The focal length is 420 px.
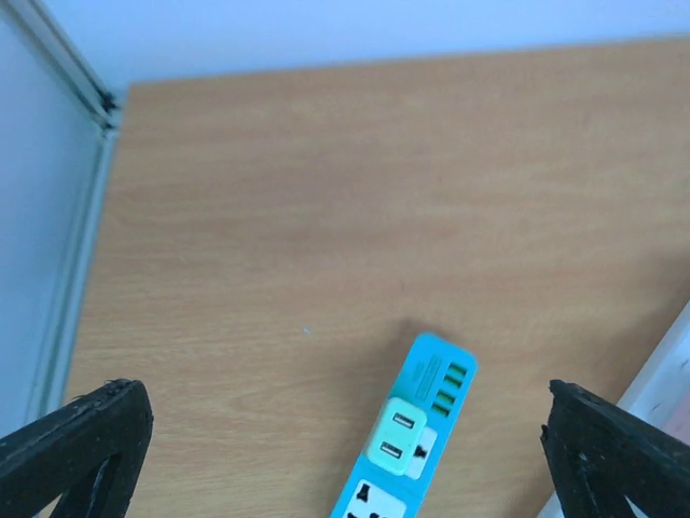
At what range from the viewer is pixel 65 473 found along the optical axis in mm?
68

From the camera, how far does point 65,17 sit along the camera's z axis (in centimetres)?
41.6

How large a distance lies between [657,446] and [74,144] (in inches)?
21.89

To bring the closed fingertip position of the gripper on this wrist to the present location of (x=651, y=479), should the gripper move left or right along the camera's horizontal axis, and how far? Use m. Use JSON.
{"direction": "right", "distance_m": 0.045}

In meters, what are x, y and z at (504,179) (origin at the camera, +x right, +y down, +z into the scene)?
(0.155, -0.073, 0.402)

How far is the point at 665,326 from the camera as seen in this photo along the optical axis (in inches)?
13.26

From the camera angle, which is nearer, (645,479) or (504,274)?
(645,479)

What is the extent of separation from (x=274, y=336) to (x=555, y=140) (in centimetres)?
33.1

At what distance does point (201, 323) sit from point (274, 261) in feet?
0.268

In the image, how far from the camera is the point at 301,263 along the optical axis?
0.377m

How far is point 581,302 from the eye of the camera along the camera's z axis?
0.349m

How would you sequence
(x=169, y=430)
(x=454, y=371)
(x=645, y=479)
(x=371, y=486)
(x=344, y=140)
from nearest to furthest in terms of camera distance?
(x=645, y=479)
(x=371, y=486)
(x=454, y=371)
(x=169, y=430)
(x=344, y=140)

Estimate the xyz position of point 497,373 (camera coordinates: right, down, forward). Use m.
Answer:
(0.122, 0.092, 0.329)

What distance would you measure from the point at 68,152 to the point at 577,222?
1.722 feet

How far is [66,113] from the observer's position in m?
0.459

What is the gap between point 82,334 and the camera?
1.185 feet

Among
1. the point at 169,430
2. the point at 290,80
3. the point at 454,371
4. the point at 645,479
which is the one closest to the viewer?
the point at 645,479

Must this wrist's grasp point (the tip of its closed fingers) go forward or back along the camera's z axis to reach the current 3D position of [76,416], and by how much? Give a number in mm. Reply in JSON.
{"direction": "back", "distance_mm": 23}

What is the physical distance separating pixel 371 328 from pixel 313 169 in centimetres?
16.9

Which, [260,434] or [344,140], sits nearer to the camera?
[260,434]

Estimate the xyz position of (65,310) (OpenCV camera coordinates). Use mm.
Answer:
(-255, 50, 386)

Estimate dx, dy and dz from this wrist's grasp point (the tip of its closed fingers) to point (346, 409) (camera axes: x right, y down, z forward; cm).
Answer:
(0.3, 8.4, 22.9)

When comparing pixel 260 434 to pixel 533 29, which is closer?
pixel 260 434

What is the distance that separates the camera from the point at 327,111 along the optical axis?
1.470ft

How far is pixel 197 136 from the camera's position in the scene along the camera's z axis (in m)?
0.445

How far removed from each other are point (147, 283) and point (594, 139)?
0.450m

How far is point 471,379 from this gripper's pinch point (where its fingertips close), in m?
0.231
